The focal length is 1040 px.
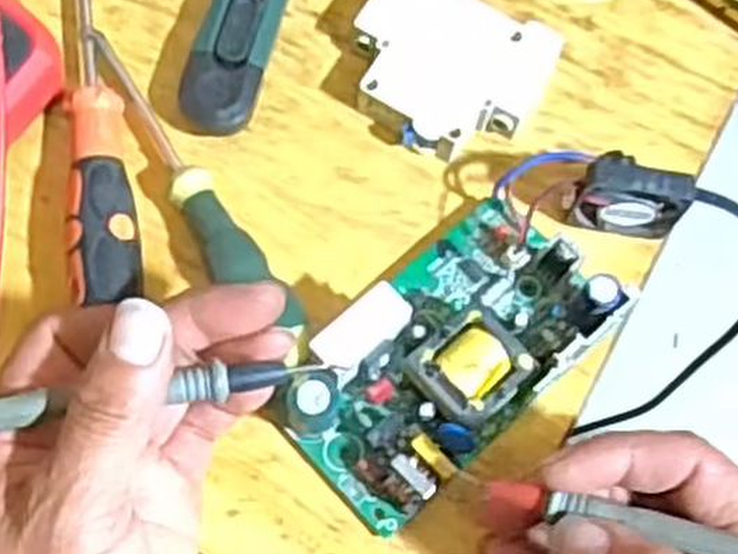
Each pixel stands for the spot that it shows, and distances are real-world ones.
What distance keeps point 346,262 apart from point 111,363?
129mm

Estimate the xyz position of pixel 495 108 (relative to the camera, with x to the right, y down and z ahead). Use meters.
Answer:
(0.050, -0.066, 0.416)

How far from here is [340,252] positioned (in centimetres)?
40.4

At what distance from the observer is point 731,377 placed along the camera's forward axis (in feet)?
3.289

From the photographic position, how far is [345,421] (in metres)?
0.375

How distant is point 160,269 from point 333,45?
0.392 feet

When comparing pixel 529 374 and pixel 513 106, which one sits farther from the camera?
pixel 513 106

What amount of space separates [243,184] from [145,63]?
6.7 centimetres

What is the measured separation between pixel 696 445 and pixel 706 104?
173 millimetres

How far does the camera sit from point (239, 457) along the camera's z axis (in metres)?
0.373

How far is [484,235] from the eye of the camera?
1.319 feet

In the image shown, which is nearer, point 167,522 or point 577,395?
point 167,522

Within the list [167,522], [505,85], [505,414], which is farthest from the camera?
[505,85]

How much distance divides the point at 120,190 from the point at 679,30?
244mm

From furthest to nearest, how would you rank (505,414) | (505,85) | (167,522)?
(505,85) > (505,414) > (167,522)

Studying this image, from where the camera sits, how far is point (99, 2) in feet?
1.419

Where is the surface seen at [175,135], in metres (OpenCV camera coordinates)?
(-0.076, -0.055, 0.416)

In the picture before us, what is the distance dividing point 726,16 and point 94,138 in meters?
0.265

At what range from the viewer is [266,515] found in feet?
1.206

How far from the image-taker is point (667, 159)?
43.3 cm

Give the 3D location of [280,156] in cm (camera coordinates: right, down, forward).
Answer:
(-3.5, -4.7, 41.6)

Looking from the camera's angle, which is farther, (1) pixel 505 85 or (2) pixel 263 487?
(1) pixel 505 85

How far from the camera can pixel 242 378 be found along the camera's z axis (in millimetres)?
320
